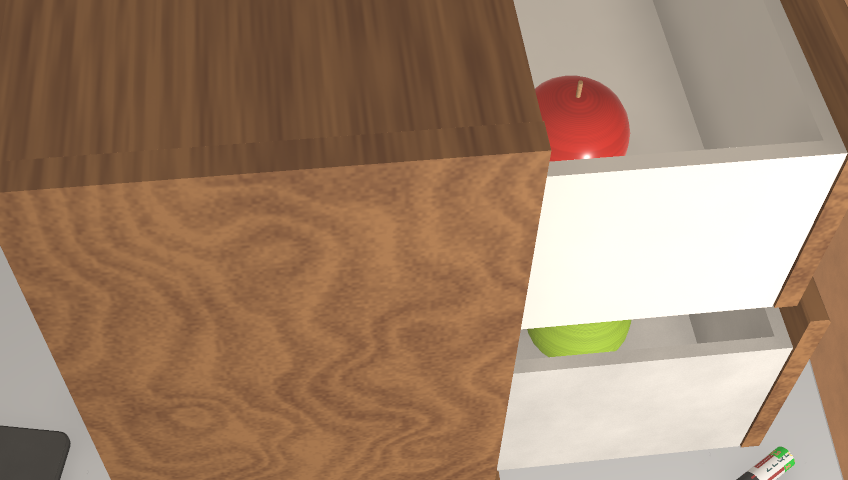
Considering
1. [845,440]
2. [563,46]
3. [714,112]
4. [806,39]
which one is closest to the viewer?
[806,39]

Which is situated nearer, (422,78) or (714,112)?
(422,78)

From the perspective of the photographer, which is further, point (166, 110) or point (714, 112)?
point (714, 112)

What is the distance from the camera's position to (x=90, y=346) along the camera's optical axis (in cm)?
49.3

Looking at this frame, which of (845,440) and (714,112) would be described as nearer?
(714,112)

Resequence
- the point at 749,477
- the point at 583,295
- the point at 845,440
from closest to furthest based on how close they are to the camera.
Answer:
the point at 583,295, the point at 749,477, the point at 845,440

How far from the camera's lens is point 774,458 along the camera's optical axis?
0.890 meters

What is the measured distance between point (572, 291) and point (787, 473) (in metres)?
0.445

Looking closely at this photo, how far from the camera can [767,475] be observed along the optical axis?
2.895 ft

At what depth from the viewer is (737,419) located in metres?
0.686

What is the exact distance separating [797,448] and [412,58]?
1.988 feet

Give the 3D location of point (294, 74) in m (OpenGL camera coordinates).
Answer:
(-0.051, 0.065, -0.444)

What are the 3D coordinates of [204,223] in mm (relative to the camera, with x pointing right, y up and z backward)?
(-84, 6, -433)

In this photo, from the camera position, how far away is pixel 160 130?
1.395 feet

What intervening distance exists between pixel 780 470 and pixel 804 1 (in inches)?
18.98

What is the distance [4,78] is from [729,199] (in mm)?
307

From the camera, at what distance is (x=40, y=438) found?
2.944 ft

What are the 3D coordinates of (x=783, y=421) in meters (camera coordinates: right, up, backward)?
(0.294, -0.148, -0.930)

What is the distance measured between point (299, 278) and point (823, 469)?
1.951 feet

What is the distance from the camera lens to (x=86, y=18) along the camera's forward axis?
46.0cm

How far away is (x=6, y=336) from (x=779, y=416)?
648 mm

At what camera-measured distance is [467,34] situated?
0.459 meters

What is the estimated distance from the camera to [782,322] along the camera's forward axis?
0.630 m
